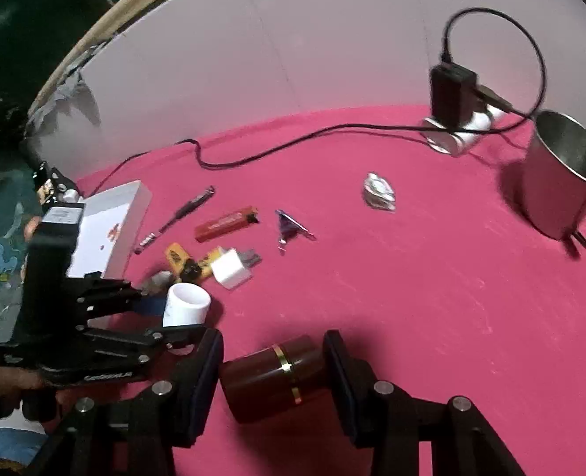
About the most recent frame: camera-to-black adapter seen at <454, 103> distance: 213 mm
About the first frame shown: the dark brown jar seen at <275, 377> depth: 92 mm
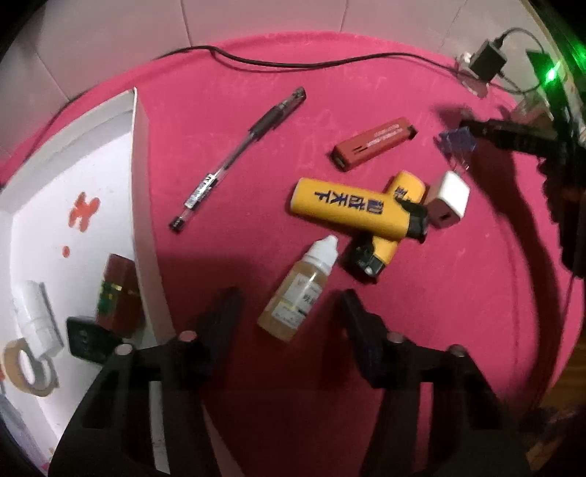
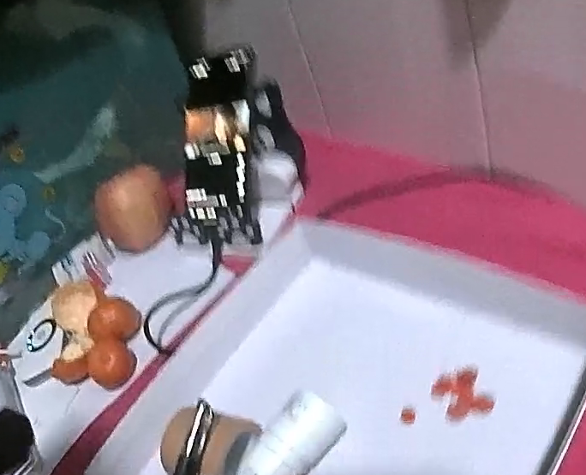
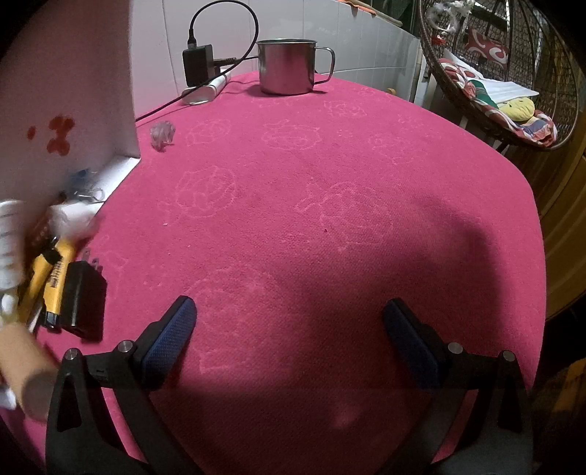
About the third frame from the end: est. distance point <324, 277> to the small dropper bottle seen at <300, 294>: 16 mm
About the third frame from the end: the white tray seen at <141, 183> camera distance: 112 mm
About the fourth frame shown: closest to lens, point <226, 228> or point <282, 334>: point <282, 334>
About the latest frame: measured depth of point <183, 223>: 142 mm
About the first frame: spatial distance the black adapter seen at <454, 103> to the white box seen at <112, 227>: 527 mm
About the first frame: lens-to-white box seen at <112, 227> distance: 404 mm
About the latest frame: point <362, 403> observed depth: 82 mm
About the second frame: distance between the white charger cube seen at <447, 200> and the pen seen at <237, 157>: 141 mm
